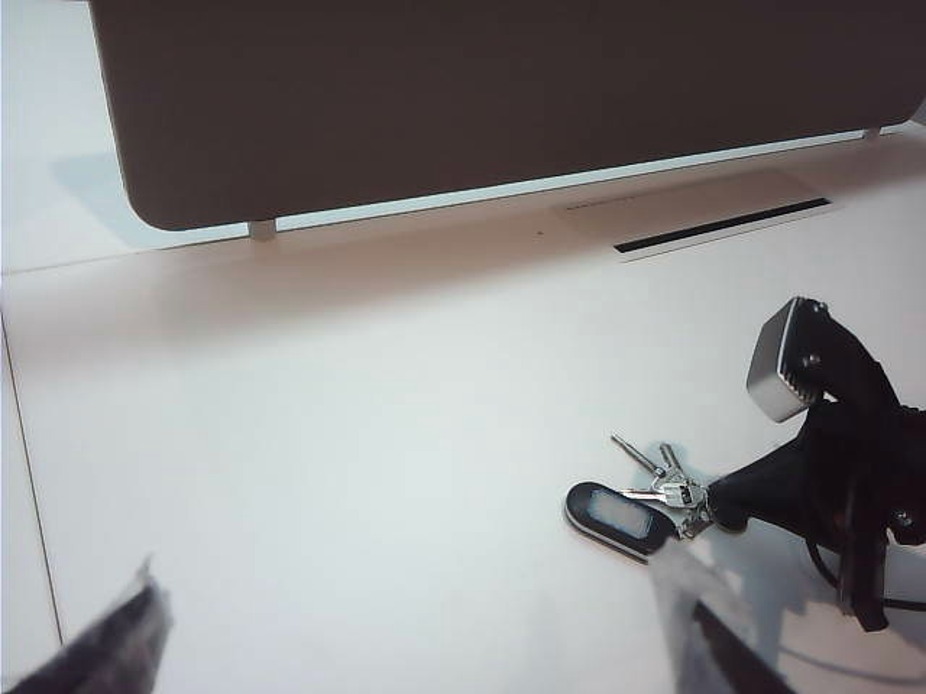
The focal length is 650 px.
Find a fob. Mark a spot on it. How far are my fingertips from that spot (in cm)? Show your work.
Where the fingertips would meet: pixel (411, 611), depth ≈ 9.5 cm
Fob: pixel (625, 524), depth ≈ 39.0 cm
Forward = object depth − fingertip depth = 39.0 − 9.5 = 29.5 cm
Right of the fingertips ≈ 9.8 cm
Down from the fingertips ≈ 6.6 cm
Straight-line distance = √(forward² + right² + down²) = √(29.5² + 9.8² + 6.6²) = 31.8 cm
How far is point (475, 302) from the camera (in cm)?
56.1
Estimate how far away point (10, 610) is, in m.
0.313
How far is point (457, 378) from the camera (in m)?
0.485
